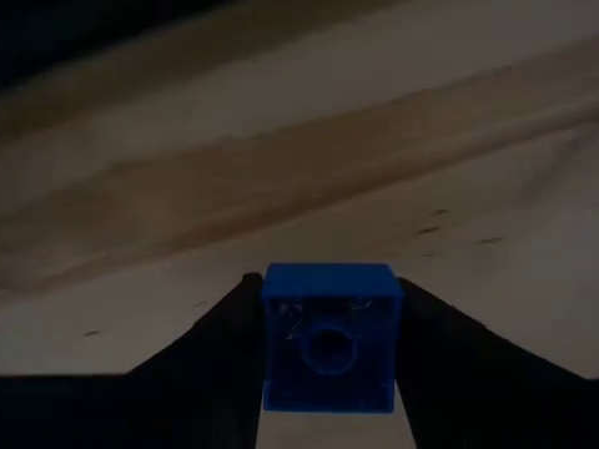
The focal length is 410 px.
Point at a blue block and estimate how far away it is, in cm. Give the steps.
Location: (332, 301)
Edge pixels: (332, 265), (332, 412)
Size in the image = 412 - 265 = 147 px
Real size: about 3.3 cm
Distance = focal length * real size / size in the image = 410 * 3.3 / 147 = 9.2 cm
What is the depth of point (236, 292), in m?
0.092
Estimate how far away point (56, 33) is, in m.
0.115
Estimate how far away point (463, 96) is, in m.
0.119
